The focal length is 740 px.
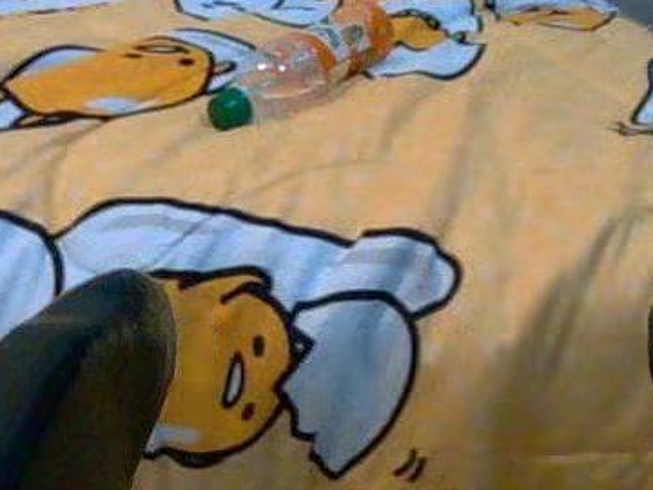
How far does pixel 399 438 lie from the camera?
0.41m

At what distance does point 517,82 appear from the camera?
589 mm

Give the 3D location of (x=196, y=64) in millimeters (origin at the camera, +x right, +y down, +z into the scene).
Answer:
(-100, -141, 574)

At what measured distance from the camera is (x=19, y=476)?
0.202 feet

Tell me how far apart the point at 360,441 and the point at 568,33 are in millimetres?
487

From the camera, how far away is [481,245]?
42.7cm

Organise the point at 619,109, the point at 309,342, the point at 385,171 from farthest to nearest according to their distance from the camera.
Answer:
the point at 619,109
the point at 385,171
the point at 309,342

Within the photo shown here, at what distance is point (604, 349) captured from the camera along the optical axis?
0.43m

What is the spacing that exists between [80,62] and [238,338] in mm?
271

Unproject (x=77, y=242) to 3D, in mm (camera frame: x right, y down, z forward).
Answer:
(-140, -2, 418)

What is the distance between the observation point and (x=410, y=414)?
0.41 m

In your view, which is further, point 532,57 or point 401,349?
point 532,57

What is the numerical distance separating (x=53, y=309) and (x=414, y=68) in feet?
1.78

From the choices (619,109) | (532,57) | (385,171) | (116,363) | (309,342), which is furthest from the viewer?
(532,57)

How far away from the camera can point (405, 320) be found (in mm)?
409

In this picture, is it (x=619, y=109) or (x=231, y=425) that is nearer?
(x=231, y=425)

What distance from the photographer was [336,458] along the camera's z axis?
42.2 cm

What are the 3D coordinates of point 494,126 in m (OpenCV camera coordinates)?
(0.120, -0.085, 0.517)

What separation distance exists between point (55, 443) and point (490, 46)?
0.65m

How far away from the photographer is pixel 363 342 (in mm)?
408

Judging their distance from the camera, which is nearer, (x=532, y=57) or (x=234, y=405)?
(x=234, y=405)

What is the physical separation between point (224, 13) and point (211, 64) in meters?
0.16

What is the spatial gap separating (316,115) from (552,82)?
21.1 centimetres
